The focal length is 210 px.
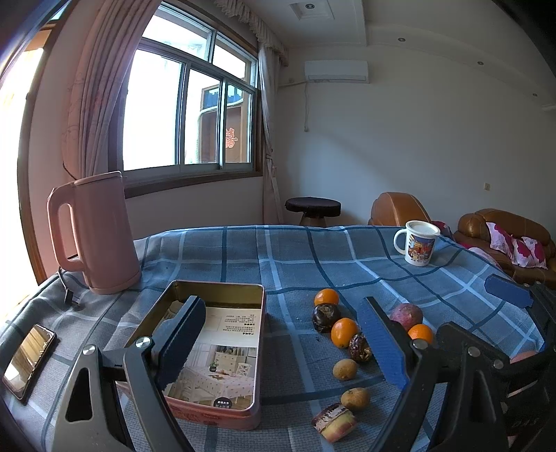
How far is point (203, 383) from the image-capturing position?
0.184 meters

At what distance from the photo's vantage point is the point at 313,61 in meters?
1.937

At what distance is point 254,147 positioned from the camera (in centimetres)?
231.9

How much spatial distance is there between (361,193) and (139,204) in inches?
91.77

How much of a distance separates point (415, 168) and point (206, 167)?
7.554 feet

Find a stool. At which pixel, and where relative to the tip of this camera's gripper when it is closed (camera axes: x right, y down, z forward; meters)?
(312, 206), offset (0.336, -0.377, 2.044)

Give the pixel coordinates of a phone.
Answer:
[30, 361]

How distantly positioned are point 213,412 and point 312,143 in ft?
9.003

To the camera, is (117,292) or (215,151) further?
(215,151)

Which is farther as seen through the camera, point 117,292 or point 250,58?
point 250,58

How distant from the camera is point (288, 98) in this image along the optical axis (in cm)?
235.9

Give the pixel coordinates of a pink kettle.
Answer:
(100, 236)

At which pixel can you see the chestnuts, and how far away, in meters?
(359, 346), 0.213 meters

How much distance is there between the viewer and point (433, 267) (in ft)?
1.444

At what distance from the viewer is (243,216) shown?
2.269 m

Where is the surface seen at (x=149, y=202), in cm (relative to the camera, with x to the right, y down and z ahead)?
(-80.3, -23.0, 113.1)

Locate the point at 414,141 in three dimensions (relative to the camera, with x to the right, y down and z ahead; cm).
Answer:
(160.0, -117.6, 198.6)

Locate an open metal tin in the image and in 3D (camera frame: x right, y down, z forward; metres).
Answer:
(222, 295), at (-0.089, 0.086, 0.317)

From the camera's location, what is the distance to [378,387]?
0.177 metres

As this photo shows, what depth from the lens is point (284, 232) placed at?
0.524 metres

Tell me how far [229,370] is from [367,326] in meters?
0.183

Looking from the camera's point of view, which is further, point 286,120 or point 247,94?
point 286,120
